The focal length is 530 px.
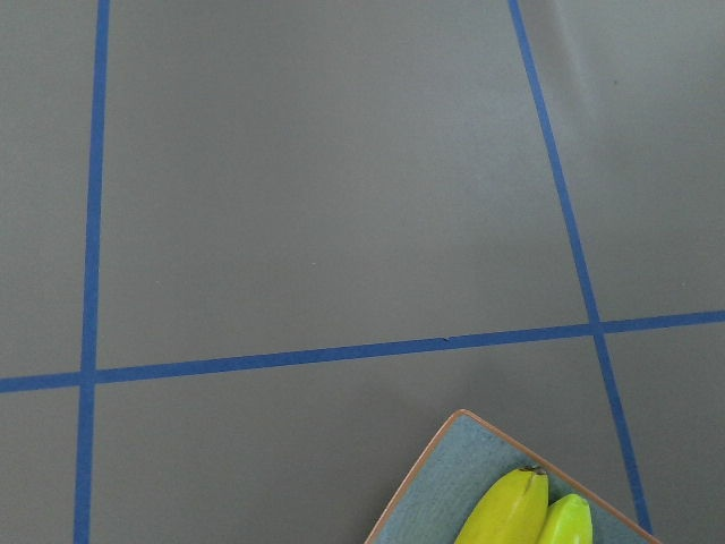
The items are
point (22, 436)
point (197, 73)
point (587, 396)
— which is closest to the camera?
point (22, 436)

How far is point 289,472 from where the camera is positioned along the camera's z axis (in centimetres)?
37.9

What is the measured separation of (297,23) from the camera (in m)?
0.500

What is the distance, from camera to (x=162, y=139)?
0.442 m

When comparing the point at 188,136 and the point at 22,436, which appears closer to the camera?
the point at 22,436

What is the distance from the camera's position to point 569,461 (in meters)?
0.414

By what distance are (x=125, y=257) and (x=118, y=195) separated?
54mm

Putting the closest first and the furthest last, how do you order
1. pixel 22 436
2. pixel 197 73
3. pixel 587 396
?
pixel 22 436
pixel 587 396
pixel 197 73

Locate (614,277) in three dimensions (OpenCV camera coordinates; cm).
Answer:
(22.5, 0.3, 47.0)

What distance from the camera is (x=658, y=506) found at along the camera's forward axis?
0.414 m

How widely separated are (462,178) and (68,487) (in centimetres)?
39.0

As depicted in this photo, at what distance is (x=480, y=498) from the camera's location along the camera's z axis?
0.351m

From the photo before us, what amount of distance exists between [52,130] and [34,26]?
10.8 cm

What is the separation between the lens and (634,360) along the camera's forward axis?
17.66 inches

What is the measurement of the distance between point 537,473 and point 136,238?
33.7 centimetres

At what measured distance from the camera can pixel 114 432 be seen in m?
0.369

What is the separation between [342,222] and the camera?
17.51 inches

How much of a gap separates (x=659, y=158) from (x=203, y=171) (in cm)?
43.5

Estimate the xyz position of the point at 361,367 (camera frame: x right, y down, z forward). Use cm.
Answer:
(-0.1, 7.3, 41.0)

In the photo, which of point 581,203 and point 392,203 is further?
point 581,203

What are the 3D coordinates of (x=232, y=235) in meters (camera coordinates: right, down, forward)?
(-0.105, -0.032, 0.427)

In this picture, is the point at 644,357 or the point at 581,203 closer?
the point at 644,357

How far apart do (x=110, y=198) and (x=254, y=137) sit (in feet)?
0.418
